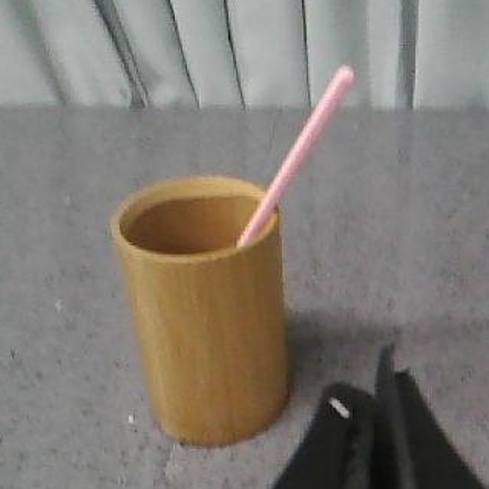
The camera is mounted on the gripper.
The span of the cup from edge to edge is 7.5 cm.
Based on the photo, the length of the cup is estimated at 14.5 cm.
